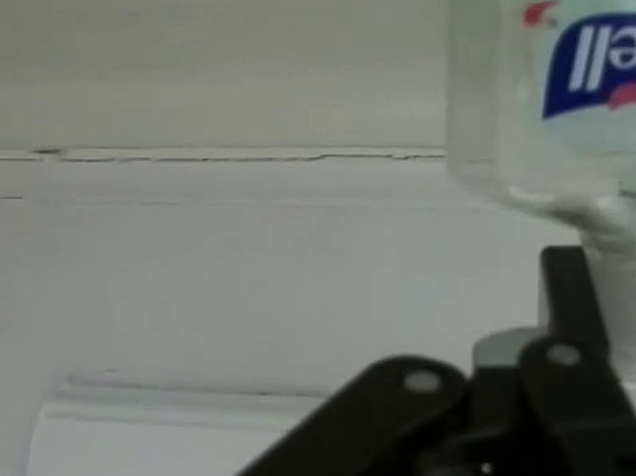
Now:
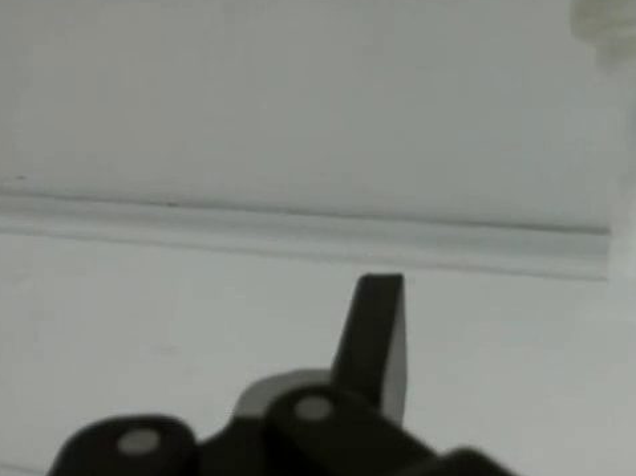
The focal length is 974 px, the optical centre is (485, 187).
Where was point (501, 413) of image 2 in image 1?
out of view
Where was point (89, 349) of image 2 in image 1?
out of view
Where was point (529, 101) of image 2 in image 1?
hidden
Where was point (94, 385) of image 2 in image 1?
out of view
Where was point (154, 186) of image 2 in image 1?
[251, 375]
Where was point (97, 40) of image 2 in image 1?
[201, 245]
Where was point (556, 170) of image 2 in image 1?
hidden
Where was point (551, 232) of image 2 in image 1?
hidden
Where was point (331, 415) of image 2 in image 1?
on the gripper
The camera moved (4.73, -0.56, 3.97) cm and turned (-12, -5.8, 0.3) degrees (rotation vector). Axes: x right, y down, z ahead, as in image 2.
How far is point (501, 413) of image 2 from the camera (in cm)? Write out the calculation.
Match in image 1: out of view, so can't triangulate
Depth by eye ≈ 21.6 cm
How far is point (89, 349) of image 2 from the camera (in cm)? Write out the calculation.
Match in image 1: out of view, so can't triangulate
Depth by eye ≈ 25.0 cm
